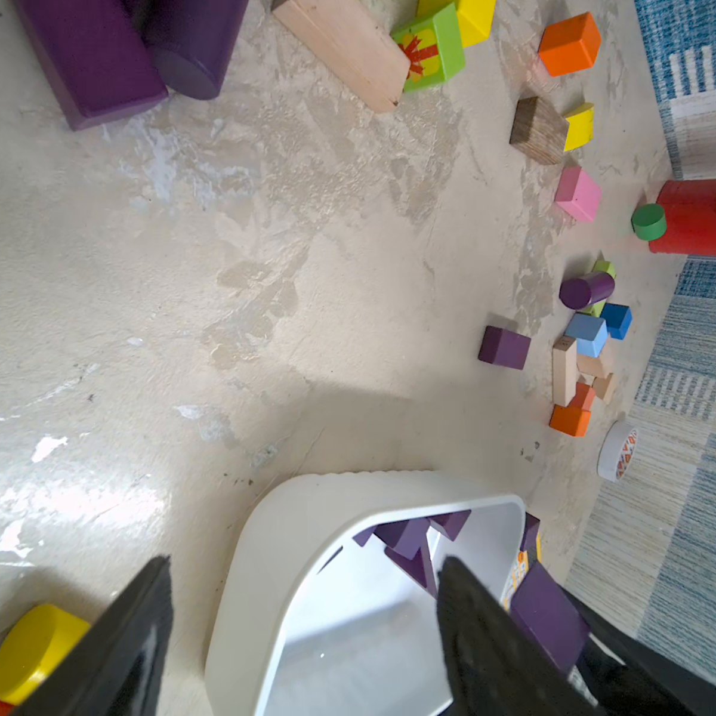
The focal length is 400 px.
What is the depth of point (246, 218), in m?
0.188
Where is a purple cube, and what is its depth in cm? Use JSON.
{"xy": [502, 344], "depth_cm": 33.4}
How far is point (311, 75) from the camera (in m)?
0.192
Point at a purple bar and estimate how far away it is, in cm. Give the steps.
Position in the image: (89, 48)
Edge pixels: (44, 72), (135, 30)
Apparent size = sqrt((135 - 44)**2 + (72 - 30)**2) = 100 px
Real size ~ 3.0 cm
Distance = focal length * real size / apparent size = 400 * 3.0 / 100 = 12.0 cm
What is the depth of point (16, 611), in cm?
16.6
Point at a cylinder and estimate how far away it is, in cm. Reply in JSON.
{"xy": [192, 28], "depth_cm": 13.1}
